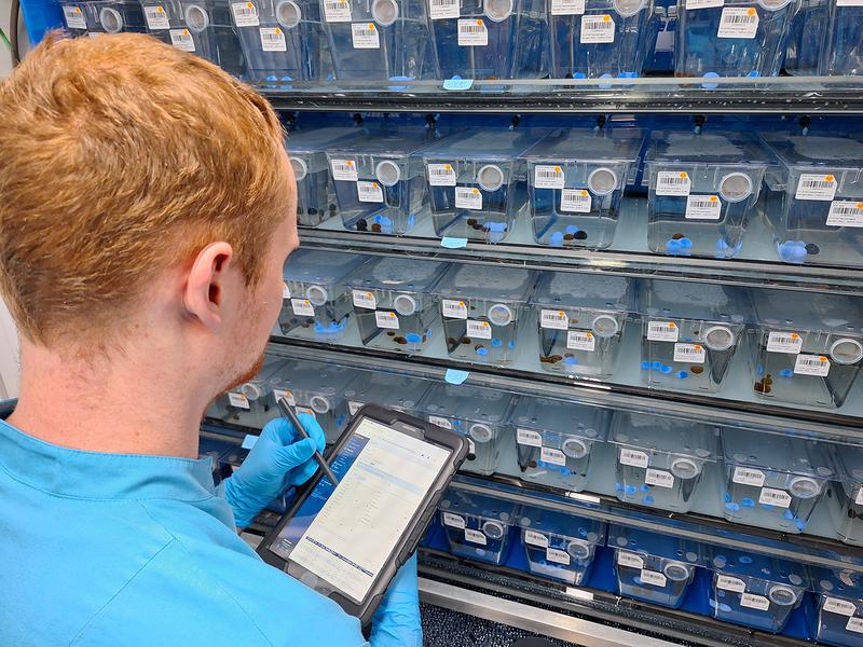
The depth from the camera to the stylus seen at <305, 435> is 0.705 m.
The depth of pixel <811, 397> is 0.685 m.
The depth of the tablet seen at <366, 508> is 0.667 m.
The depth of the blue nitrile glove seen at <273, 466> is 0.698 m.
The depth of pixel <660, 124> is 0.793 m.
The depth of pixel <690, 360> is 0.702 m.
